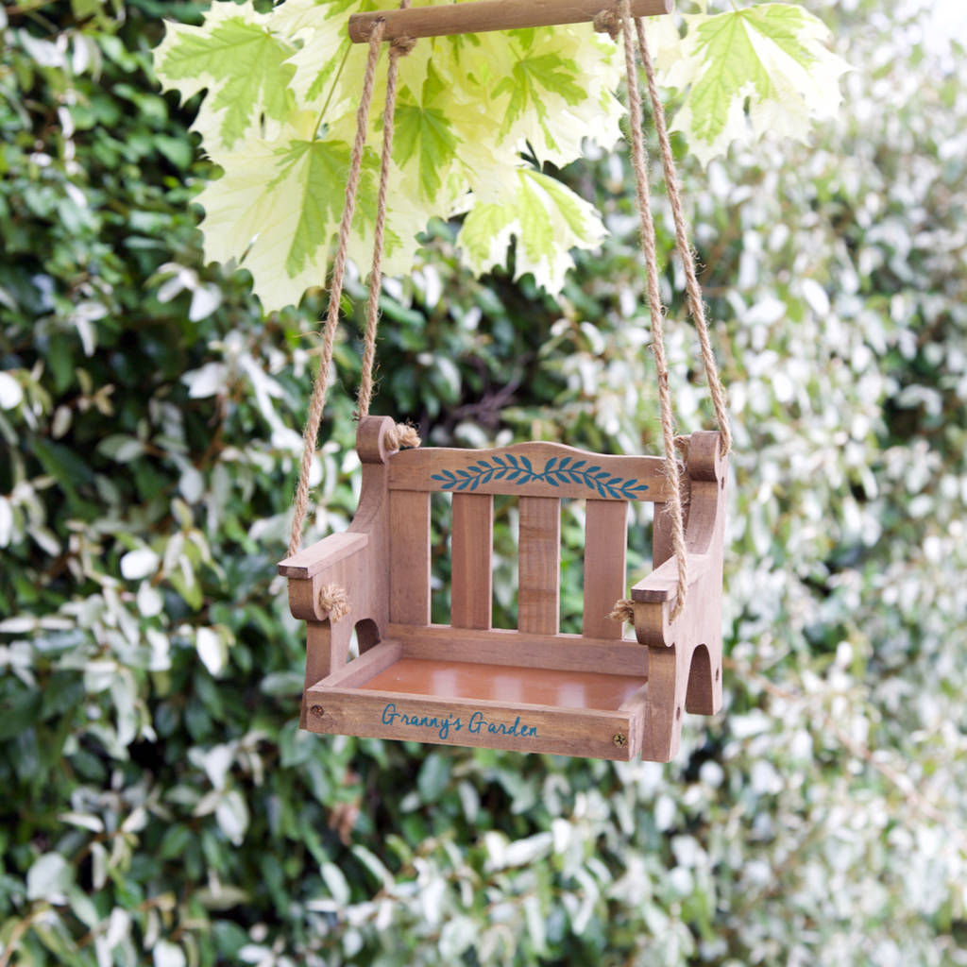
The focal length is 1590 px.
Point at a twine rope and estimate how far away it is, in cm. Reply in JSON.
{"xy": [335, 291], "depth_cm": 63.2}
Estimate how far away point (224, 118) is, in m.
0.705
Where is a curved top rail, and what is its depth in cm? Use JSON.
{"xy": [529, 473], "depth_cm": 73.9}
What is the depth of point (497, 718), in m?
0.625
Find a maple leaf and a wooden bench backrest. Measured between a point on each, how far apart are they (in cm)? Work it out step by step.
Maple leaf: at (282, 212), depth ≈ 68.9 cm
Wooden bench backrest: at (534, 530), depth ≈ 74.7 cm
Offset across the image ≈ 17.8 cm
Depth offset = 74.7 − 68.9 = 5.8 cm
Distance = √(offset across the image² + depth offset²) = √(17.8² + 5.8²) = 18.7 cm
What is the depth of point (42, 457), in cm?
96.8
